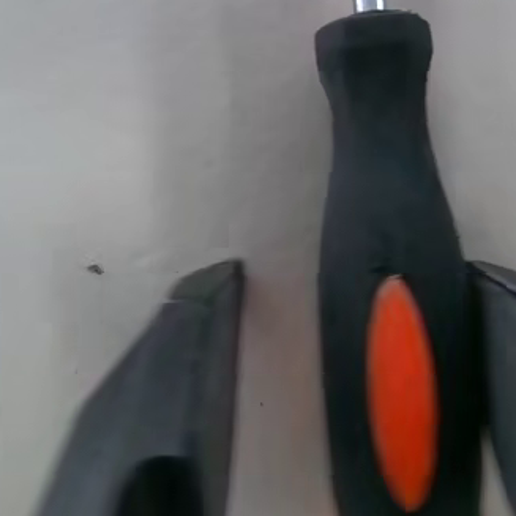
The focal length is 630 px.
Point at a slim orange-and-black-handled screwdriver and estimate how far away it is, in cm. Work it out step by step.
Position in the image: (400, 390)
Endpoints: (322, 235), (453, 224)
Span in pixels = √((453 − 322)² + (235 − 224)²) = 131 px
Physical span ≈ 1.9 cm
Depth = focal length × physical span ÷ span in pixels = 630 × 1.9 ÷ 131 = 9.1 cm
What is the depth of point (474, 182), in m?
0.109
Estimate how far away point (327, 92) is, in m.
0.096
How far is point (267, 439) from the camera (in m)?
0.101
